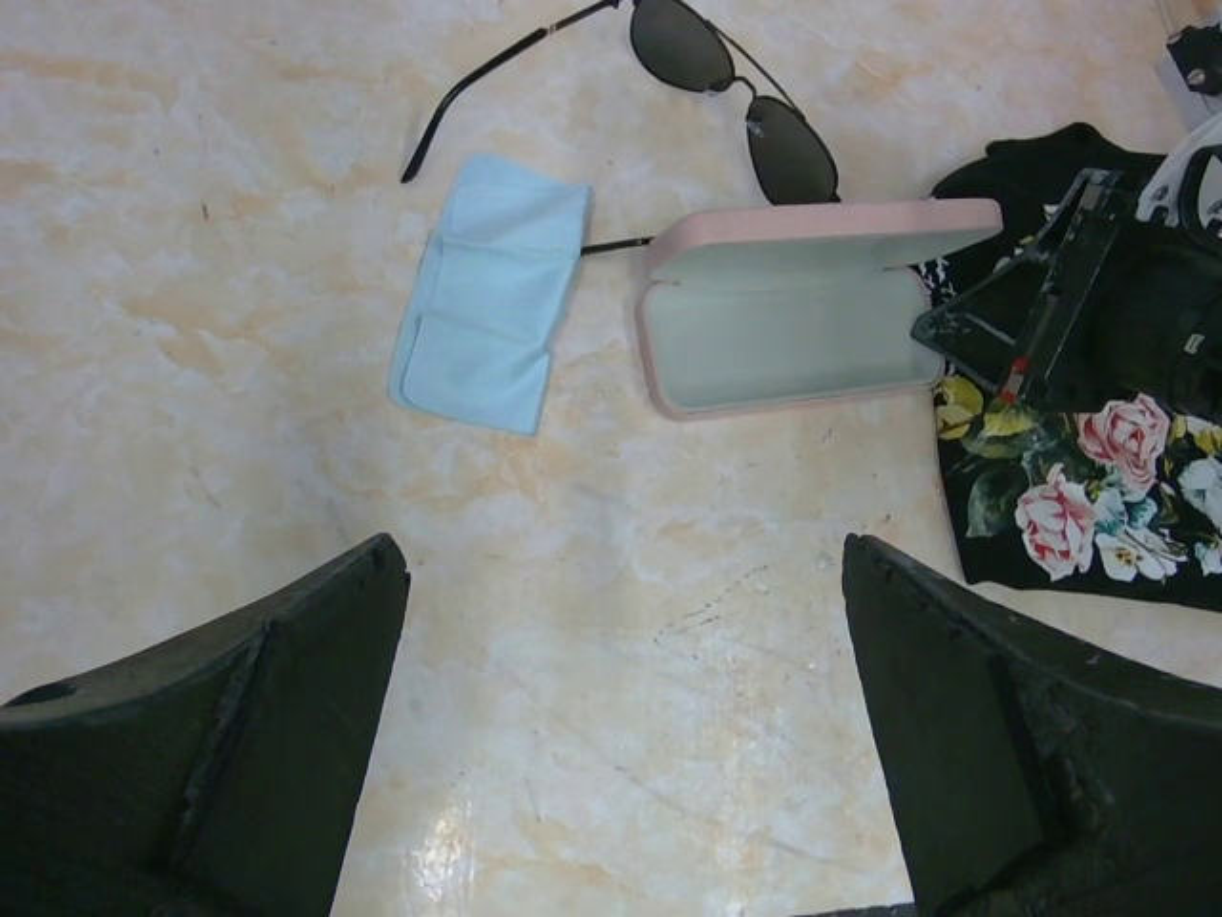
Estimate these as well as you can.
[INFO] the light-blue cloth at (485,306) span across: 6.8 cm
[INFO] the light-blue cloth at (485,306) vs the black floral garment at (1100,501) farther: the black floral garment
